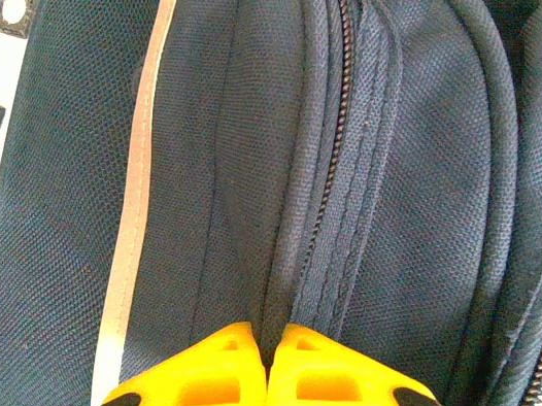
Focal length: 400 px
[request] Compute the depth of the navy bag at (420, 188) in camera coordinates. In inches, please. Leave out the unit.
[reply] 4
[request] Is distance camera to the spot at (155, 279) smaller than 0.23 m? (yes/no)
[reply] yes
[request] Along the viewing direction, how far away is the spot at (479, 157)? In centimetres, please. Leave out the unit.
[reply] 10
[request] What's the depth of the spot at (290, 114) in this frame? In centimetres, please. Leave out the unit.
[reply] 9
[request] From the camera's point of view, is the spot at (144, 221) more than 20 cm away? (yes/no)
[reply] no
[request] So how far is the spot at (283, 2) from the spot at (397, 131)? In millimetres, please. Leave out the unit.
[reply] 40
